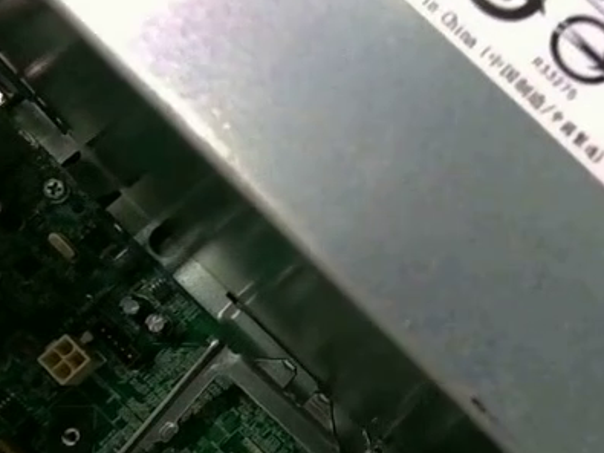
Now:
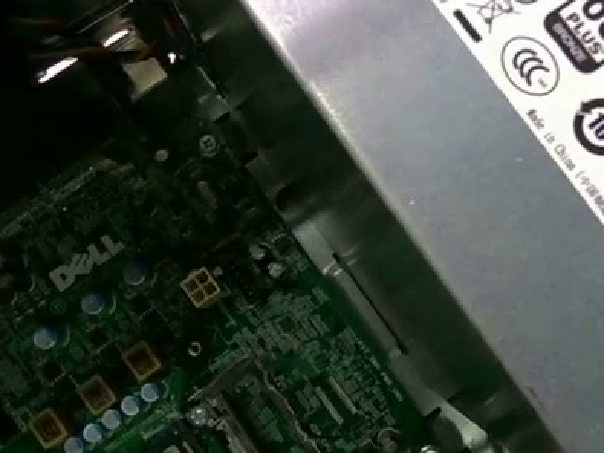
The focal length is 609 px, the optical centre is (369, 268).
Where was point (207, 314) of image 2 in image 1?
[80, 391]
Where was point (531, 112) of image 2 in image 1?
out of view
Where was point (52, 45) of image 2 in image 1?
out of view
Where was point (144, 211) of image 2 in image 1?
out of view
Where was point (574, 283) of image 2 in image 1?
[509, 217]
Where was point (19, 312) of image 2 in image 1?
out of view
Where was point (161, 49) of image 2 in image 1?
out of view
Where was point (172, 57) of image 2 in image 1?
out of view
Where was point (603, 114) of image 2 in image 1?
out of view
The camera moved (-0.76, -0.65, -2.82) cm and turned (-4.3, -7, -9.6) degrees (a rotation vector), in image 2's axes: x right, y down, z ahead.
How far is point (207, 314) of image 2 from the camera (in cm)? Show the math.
Match in image 1: (80, 391)
Lens distortion: small
Corrected for the turn = (80, 391) rotated by (4.3, 7, 9.6) degrees = (157, 299)
Parallax in x = 157 - 207 = -50 px
Pixels from centre = 157 - 369 = -212 px
Depth = (focal length · move right - pixels from centre · move ahead) / parallax = (609 · (-0.76) - (-212) · (-2.82)) / (-50) = (-462.84 - 597.84) / (-50) = -1060.68 / (-50) = 21.2 cm
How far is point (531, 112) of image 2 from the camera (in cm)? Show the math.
Match in image 1: out of view, so can't triangulate
Estimated depth ≈ 7.2 cm
